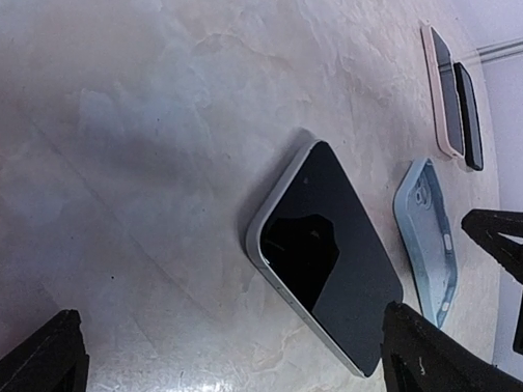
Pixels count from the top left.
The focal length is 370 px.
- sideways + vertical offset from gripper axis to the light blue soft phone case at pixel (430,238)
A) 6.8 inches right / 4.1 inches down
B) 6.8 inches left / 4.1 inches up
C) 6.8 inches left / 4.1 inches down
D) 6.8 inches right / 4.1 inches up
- A)
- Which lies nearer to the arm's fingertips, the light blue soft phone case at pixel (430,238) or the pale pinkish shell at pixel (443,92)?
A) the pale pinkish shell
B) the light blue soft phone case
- B)
